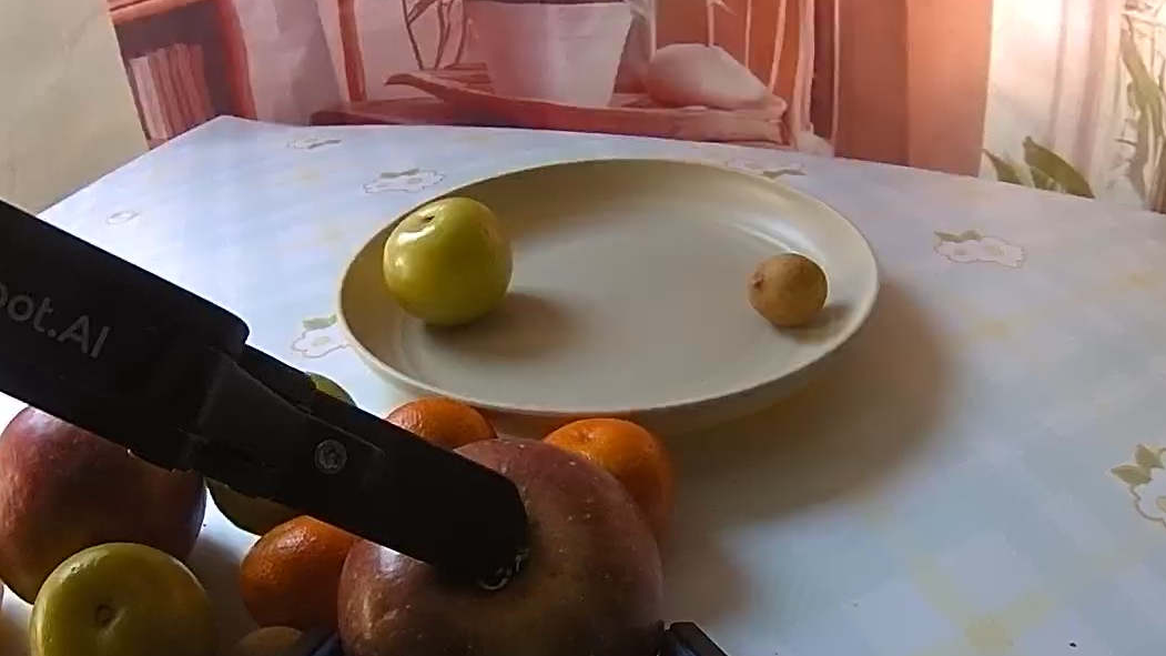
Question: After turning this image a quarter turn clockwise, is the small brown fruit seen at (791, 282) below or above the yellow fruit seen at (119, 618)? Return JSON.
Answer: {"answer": "below"}

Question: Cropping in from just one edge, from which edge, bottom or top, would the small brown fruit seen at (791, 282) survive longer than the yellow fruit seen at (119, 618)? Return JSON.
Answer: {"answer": "bottom"}

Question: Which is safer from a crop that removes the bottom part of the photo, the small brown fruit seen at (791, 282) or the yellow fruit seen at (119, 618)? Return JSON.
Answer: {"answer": "the small brown fruit"}

